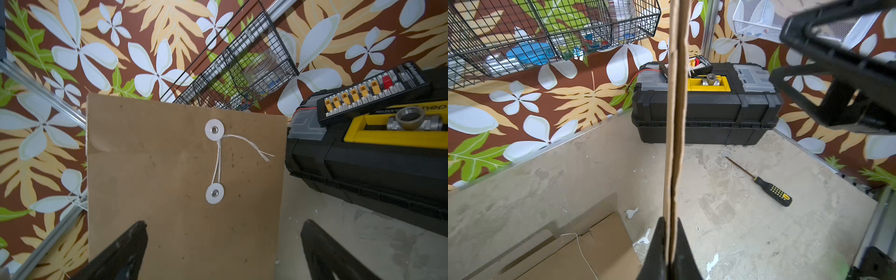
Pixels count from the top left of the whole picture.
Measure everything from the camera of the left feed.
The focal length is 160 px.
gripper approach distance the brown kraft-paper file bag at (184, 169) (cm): 7
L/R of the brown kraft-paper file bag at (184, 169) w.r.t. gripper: left
